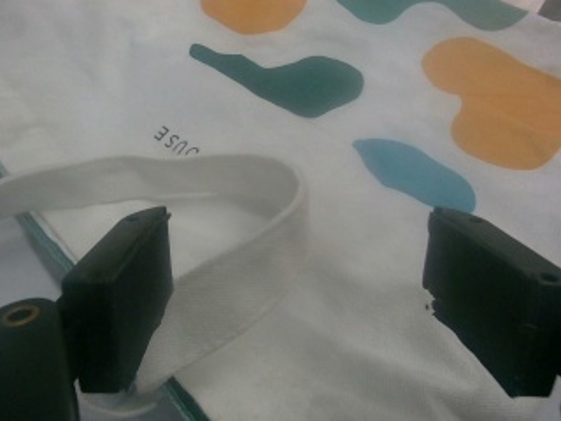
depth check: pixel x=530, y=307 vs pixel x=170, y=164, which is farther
That would be pixel x=170, y=164.
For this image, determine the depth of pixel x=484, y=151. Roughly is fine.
Around 225 millimeters.
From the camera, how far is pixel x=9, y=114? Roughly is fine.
Looks like 215 millimeters.
